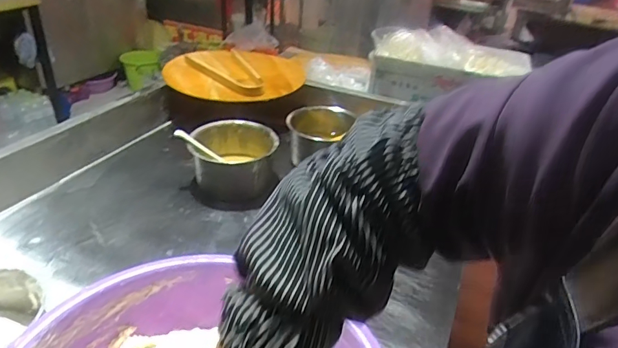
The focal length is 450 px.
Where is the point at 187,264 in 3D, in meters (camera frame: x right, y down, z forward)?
(-0.145, 0.108, 0.536)

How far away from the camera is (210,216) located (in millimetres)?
828

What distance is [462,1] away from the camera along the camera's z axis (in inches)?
97.23

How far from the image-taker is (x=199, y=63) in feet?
3.839

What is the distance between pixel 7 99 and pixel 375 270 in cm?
262.4

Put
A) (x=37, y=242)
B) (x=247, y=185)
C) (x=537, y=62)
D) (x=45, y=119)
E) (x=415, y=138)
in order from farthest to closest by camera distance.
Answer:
(x=45, y=119) > (x=537, y=62) > (x=247, y=185) > (x=37, y=242) > (x=415, y=138)

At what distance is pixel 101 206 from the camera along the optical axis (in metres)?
0.842

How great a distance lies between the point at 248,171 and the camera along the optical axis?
2.781 feet

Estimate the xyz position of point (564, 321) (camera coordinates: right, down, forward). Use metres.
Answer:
(0.125, 0.072, 0.220)

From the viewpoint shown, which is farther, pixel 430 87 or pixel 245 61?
pixel 245 61

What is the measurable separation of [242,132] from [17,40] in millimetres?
2067

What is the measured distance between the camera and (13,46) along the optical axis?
2.395 metres

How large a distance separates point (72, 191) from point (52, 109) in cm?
198.6

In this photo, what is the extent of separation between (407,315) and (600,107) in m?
0.487

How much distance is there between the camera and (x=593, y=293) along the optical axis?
0.688ft

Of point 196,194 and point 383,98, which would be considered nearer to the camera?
point 196,194

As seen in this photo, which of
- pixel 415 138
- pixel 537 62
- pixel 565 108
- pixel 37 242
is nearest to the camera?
pixel 565 108

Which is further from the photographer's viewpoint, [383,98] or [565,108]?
[383,98]

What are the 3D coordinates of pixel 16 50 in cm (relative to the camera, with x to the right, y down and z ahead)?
(-154.1, -65.2, 237.5)

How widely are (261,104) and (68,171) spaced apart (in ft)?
1.467

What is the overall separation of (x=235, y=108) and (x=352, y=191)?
2.734ft

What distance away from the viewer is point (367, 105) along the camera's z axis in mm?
1140

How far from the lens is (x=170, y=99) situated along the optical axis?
42.47 inches
